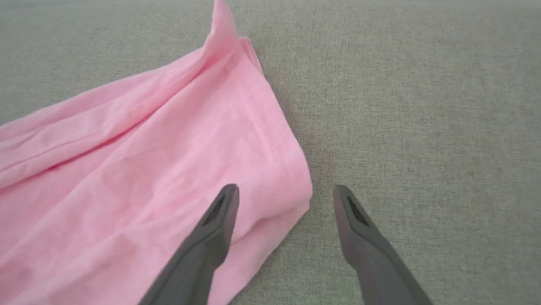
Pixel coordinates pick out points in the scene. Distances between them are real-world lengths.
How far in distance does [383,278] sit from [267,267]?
0.084 metres

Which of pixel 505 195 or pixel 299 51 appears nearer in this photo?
pixel 505 195

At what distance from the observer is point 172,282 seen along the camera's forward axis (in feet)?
0.206

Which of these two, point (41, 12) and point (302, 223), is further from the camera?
point (41, 12)

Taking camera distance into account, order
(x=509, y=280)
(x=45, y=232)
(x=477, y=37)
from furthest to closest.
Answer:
(x=477, y=37)
(x=45, y=232)
(x=509, y=280)

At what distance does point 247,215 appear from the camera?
4.90 inches

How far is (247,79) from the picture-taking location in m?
0.173

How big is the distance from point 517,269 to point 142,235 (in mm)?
205

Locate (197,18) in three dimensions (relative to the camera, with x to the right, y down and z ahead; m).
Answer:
(-0.063, -0.116, 0.231)

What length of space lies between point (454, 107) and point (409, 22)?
0.082m

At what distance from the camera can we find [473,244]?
0.124 m

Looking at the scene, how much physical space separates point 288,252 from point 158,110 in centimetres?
11.7

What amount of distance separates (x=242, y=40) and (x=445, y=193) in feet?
0.571

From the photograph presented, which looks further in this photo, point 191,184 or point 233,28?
point 233,28

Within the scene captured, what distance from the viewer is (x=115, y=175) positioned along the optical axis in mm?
148

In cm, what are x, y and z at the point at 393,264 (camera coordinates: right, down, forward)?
(3.6, 3.2, 6.6)

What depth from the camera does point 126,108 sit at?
16.8 centimetres

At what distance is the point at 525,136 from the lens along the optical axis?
14.3 cm

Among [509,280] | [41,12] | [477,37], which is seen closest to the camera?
[509,280]

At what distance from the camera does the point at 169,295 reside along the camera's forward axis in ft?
0.195

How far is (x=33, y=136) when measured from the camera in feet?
0.564

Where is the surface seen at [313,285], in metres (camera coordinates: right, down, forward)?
(0.023, 0.073, 0.128)

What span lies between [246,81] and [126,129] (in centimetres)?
8.3
